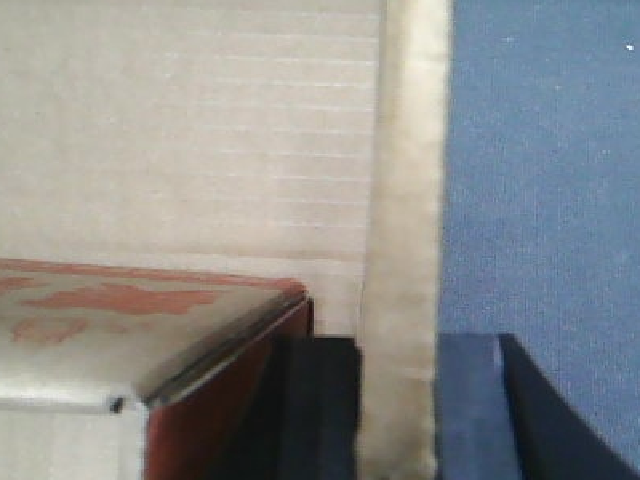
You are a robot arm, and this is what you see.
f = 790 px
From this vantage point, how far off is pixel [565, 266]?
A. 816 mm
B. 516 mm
B.
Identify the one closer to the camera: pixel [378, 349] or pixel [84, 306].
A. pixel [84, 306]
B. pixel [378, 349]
B.
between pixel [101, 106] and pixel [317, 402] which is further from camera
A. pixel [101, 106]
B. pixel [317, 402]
A.
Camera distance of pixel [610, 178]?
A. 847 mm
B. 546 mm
B.
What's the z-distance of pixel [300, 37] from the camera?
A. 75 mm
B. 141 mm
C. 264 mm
C.
